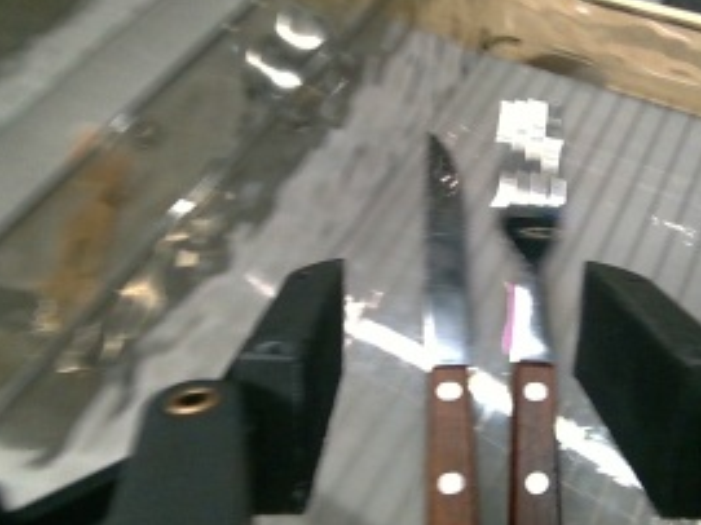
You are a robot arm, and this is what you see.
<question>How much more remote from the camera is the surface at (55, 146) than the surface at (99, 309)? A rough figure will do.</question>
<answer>9 cm.</answer>
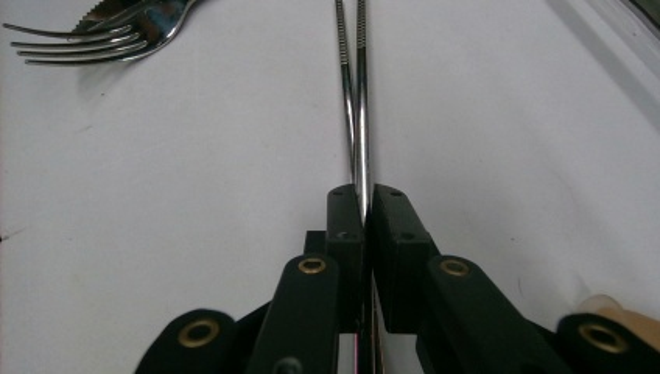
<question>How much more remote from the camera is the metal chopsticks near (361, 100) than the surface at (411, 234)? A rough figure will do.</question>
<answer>6 cm.</answer>
